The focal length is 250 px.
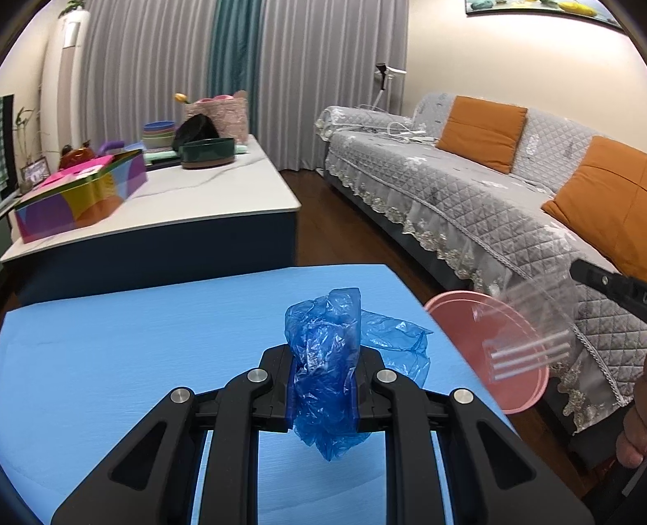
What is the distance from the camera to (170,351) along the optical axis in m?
0.228

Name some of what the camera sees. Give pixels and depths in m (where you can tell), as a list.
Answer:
- clear plastic wrapper (529,325)
- crumpled blue plastic bag (323,366): 0.086 m
- blue-covered tabletop (137,344): 0.224 m
- white-topped counter (191,197): 0.340 m
- grey sofa (467,193): 0.616 m

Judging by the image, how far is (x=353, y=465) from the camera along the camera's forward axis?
0.156 meters

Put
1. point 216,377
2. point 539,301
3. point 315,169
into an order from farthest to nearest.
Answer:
point 315,169 > point 539,301 > point 216,377

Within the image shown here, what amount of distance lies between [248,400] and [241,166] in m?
0.549

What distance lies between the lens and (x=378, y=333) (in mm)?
108

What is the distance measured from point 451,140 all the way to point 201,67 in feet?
6.103

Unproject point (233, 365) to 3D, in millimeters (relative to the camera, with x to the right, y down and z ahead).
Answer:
(-91, 103, 229)

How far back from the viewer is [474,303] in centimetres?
40.8

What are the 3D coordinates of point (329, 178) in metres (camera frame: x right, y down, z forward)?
(0.039, -0.563, 1.643)

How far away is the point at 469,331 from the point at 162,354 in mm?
509

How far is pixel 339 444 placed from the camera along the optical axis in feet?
0.270

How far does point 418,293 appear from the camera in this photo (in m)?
0.836

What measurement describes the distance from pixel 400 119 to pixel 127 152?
1.763 m

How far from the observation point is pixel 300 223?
1237 millimetres

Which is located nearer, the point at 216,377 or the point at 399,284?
the point at 216,377

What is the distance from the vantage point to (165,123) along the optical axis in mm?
629

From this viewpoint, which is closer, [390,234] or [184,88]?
[390,234]
